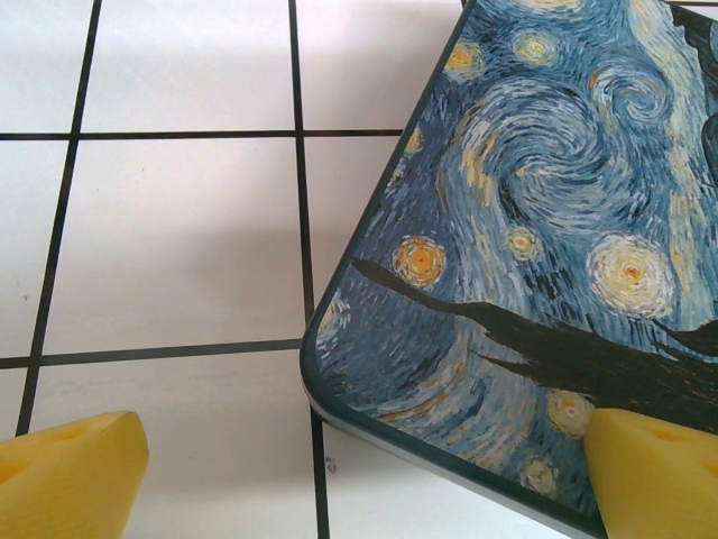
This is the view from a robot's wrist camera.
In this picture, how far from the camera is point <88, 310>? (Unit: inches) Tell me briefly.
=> The camera is separated from point <88, 310> by 6.6 inches.
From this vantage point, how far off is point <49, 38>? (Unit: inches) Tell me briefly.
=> Point <49, 38> appears at a camera distance of 8.4 inches.
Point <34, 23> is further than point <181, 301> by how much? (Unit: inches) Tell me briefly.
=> The front-to-back separation from point <181, 301> back to point <34, 23> is 1.7 inches.
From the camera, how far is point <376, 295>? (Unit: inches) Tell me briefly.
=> In camera coordinates, point <376, 295> has a depth of 4.0 inches.
